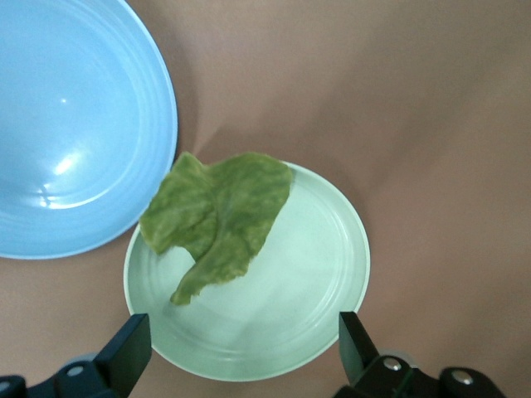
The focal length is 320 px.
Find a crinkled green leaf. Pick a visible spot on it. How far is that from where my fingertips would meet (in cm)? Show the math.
Where the fingertips would meet: at (246, 317), depth: about 16.4 cm
Crinkled green leaf: at (216, 211), depth: about 24.5 cm
Ahead = object depth - fingertip depth = 24.5 - 16.4 = 8.1 cm
Right of the fingertips: about -2.8 cm
Down from the fingertips: about -5.2 cm
Distance = sqrt(ahead^2 + right^2 + down^2) = sqrt(8.1^2 + (-2.8)^2 + (-5.2)^2) = 10.0 cm
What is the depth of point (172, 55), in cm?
22.8
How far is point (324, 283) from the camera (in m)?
0.284
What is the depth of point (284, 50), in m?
0.238
